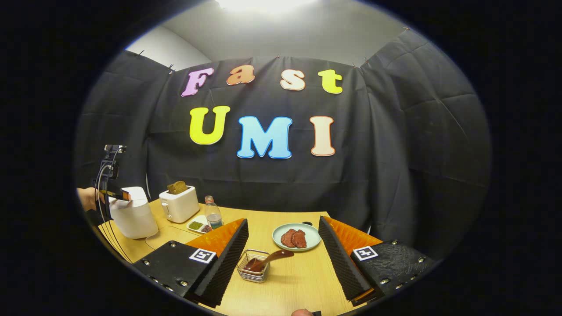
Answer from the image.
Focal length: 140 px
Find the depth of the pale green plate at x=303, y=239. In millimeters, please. 452 millimeters
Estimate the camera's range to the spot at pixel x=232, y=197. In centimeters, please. 88.7 centimeters
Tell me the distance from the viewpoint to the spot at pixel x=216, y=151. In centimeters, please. 88.7 centimeters
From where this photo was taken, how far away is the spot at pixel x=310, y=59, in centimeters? 94.1 centimeters
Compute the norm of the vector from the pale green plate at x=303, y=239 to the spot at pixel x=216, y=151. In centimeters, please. 79.3 centimeters
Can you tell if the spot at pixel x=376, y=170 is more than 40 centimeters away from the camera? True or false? True
